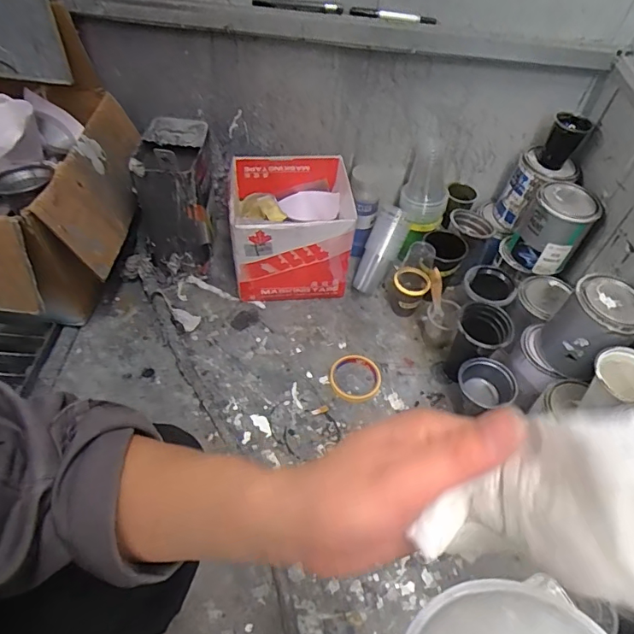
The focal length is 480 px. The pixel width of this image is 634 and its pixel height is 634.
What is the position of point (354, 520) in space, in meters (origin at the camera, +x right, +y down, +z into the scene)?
(0.017, 0.092, 0.218)

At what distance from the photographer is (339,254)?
0.913 metres

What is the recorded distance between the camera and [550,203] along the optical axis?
82.7cm

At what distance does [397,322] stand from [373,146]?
0.360 meters

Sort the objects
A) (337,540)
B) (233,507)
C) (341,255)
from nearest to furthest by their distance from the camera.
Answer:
(337,540) < (233,507) < (341,255)

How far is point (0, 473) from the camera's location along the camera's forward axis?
0.946ft

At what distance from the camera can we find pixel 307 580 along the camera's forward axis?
68.1 centimetres

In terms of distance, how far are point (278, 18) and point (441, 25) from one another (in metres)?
0.262

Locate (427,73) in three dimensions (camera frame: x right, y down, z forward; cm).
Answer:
(19.2, -42.3, 83.3)

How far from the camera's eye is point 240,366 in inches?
35.51

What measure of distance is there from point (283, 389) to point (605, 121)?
29.12 inches

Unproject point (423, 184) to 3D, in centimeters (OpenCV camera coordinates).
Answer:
(21.2, -26.4, 95.6)

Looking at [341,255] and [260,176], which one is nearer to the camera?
[341,255]

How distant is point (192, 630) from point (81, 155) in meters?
0.753

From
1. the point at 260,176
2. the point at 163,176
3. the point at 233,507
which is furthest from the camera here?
the point at 260,176

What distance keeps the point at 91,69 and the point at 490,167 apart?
776 millimetres

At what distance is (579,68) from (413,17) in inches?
11.54

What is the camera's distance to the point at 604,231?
0.833 metres

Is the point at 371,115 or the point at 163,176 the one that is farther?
the point at 371,115

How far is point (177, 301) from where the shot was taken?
38.16 inches

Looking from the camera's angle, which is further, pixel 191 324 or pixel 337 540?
pixel 191 324

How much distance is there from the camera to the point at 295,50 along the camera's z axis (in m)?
0.809

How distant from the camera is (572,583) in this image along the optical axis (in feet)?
0.689
